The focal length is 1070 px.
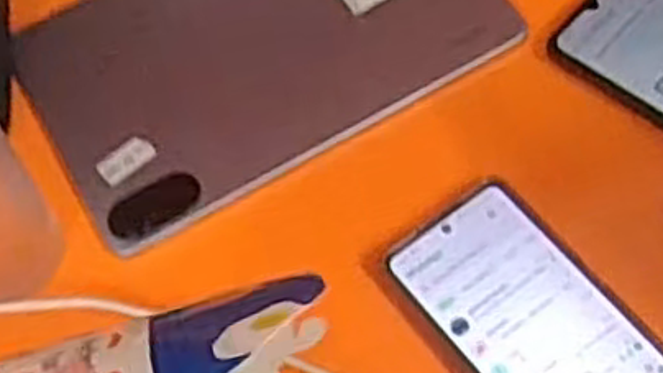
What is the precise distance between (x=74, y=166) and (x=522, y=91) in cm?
23.9

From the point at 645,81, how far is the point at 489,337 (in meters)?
0.165

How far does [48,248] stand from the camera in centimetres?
55.2

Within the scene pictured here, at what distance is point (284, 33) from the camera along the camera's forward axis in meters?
0.604

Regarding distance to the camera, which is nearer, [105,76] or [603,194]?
[603,194]

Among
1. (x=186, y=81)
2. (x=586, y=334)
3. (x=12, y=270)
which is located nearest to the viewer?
(x=586, y=334)

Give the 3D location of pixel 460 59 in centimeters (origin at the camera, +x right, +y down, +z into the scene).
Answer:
(7.0, -6.9, 58.0)

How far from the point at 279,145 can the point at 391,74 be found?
0.239 ft

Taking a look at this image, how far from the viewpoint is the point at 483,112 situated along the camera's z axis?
0.555 m

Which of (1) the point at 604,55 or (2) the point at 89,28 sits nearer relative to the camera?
(1) the point at 604,55

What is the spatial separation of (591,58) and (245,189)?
0.645 feet

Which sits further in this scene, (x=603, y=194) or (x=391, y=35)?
(x=391, y=35)

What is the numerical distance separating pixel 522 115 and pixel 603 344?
130 millimetres

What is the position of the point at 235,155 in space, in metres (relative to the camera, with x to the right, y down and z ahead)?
(-0.050, -0.016, 0.571)

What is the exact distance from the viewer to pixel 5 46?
2.032 feet

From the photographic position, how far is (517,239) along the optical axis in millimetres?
519

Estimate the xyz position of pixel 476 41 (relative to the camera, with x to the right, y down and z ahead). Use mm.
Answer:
(80, -79, 582)

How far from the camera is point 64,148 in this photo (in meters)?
0.587

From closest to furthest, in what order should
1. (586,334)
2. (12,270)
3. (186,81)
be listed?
(586,334) < (12,270) < (186,81)

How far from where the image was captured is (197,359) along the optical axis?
0.296 metres

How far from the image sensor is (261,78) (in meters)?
0.594

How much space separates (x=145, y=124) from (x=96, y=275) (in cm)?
8.9

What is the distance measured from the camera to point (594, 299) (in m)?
0.496
